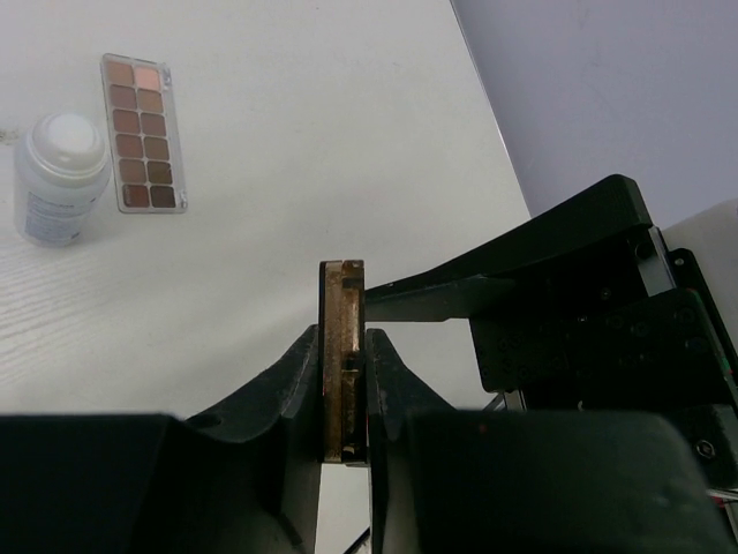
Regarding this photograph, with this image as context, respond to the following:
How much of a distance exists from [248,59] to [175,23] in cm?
7.0

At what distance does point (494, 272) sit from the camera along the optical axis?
6.66 inches

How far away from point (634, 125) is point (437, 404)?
2.304 ft

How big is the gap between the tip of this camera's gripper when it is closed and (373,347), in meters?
0.031

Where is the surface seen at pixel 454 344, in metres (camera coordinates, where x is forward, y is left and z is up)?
(0.569, -0.113, -0.076)

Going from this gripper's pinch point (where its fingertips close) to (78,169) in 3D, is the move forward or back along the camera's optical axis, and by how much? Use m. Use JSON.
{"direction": "forward", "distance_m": 0.063}

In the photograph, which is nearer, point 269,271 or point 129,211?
point 129,211

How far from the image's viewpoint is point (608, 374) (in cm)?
16.3

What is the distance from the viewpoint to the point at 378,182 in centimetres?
52.8

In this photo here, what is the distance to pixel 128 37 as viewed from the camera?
376 mm

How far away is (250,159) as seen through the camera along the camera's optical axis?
43.0cm

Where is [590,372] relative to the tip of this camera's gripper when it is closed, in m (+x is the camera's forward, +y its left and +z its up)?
(0.019, -0.091, -0.016)

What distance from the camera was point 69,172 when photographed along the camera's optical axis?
0.696 ft

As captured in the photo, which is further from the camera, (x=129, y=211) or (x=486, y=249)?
(x=129, y=211)

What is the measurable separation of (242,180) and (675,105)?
56.9cm

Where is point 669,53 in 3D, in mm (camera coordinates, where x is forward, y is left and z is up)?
(573, -392, 296)

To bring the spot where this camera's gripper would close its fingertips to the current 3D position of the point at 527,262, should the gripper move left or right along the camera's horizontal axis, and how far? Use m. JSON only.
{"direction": "right", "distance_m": 0.066}

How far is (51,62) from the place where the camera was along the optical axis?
13.32 inches

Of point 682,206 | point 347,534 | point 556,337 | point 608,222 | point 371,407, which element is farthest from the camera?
point 682,206

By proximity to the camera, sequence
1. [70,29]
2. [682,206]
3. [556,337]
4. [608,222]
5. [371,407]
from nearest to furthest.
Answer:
[371,407], [608,222], [556,337], [70,29], [682,206]

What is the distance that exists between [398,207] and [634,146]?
374 mm

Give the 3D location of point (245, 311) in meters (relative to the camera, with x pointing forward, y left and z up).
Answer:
(0.404, 0.107, -0.024)

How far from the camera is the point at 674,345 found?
0.478 ft

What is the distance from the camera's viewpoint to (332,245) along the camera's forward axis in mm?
475

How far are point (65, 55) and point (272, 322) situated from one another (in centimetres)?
26.8

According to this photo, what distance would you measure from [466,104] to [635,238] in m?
0.558
